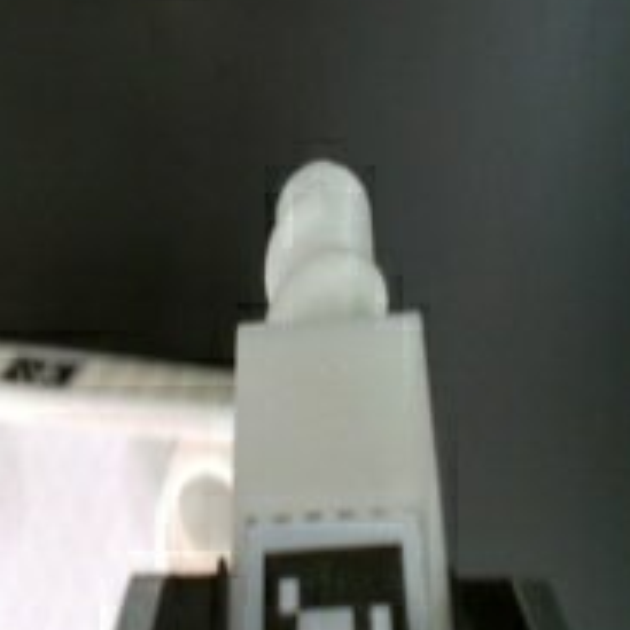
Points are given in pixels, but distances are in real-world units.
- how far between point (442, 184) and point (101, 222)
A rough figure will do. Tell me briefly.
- 0.12 metres or so.
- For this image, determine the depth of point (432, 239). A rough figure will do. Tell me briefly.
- About 0.20 metres.
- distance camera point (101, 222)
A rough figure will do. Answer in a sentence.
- The depth is 0.19 metres.
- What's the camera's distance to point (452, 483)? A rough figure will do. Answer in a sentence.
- I'd estimate 0.21 metres.
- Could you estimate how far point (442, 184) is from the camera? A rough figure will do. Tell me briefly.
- Around 0.20 metres.
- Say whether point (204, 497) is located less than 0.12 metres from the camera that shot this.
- No.
